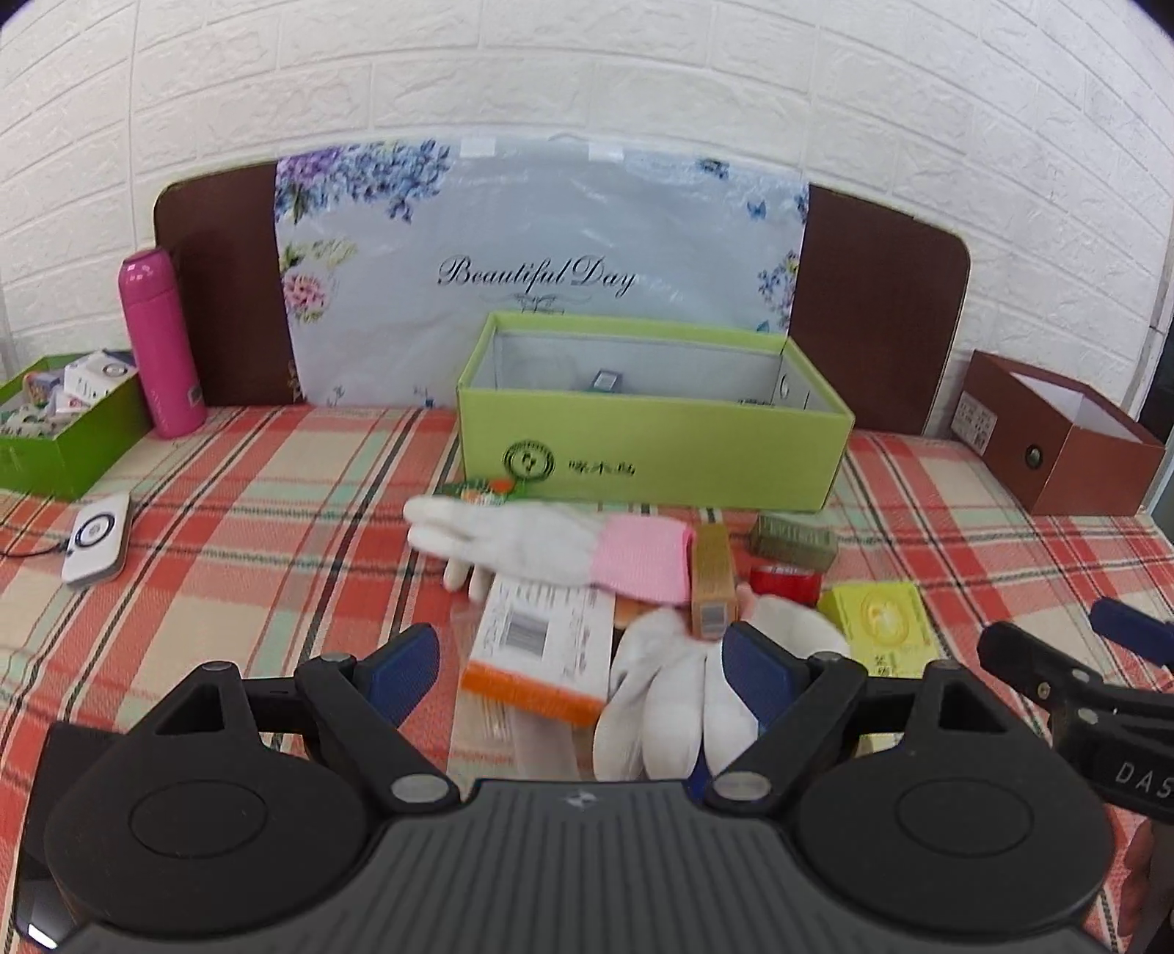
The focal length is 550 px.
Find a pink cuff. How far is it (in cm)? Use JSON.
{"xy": [642, 555], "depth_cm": 30.6}
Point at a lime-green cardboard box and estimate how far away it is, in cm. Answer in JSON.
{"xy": [679, 435], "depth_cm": 36.4}
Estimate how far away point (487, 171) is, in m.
0.397
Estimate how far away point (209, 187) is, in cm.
37.7
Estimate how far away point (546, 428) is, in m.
0.363
